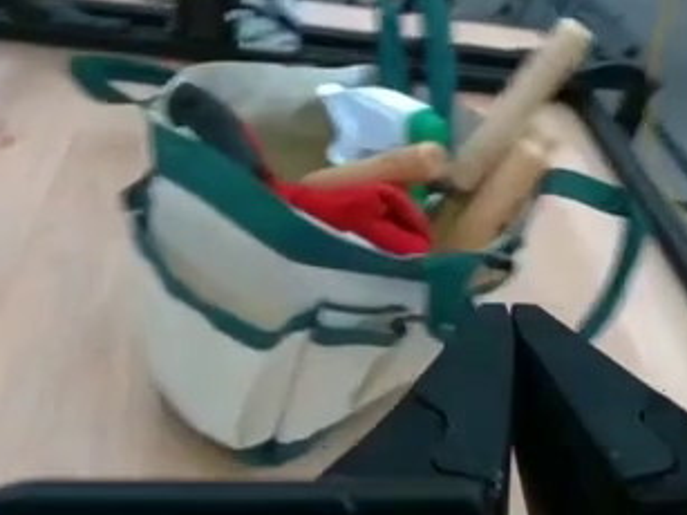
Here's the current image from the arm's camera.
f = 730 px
From where the picture was taken, point column 209, row 137 is about 311 millimetres away.
In camera coordinates, point column 238, row 328 has a depth of 289 millimetres.
The distance between the lens and point column 153, row 200 is 317 millimetres.
From where the picture was taken, point column 383, row 296 is about 288 millimetres away.
Point column 97, row 357 appears at a camera distance of 401 millimetres.
Point column 650, row 437 lies at roughly 62 millimetres from the camera.
The depth of point column 549, row 245 is 525 millimetres.
